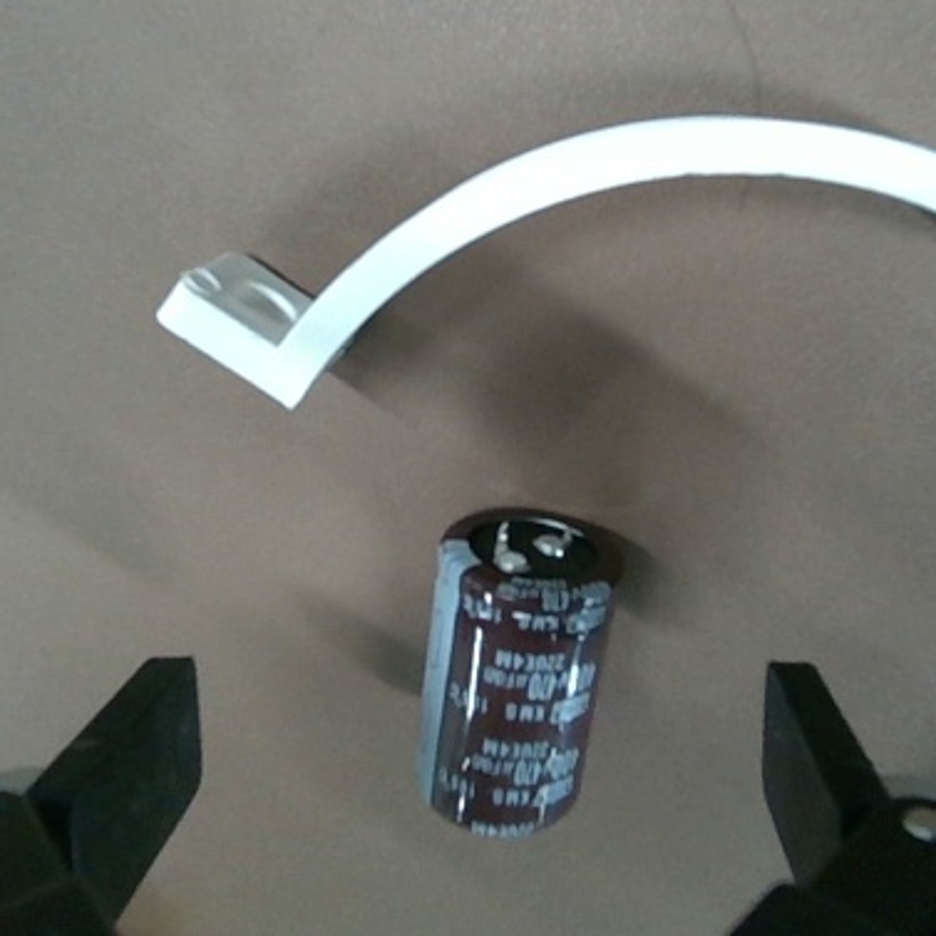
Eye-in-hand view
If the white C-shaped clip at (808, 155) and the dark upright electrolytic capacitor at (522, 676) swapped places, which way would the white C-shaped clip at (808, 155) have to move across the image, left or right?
left
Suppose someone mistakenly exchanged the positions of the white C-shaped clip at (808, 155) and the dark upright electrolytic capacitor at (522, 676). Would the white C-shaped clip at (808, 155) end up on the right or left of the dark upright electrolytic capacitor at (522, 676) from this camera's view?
left
